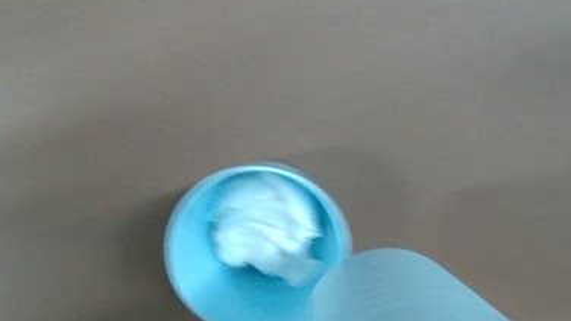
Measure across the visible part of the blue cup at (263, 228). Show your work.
Real span ≈ 8.5 cm
Opposite edges: (202, 317), (301, 175)
Span in the image = sqrt((301 - 202)^2 + (317 - 175)^2) = 173 px
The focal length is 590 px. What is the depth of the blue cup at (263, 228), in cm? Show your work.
Depth = focal length * real span / span in the image = 590 * 8.5 / 173 = 29.0 cm
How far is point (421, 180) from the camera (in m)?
0.32
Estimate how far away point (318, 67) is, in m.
0.31
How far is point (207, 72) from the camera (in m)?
0.31
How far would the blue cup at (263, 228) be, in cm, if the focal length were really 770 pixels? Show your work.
Depth = focal length * real span / span in the image = 770 * 8.5 / 173 = 37.8 cm
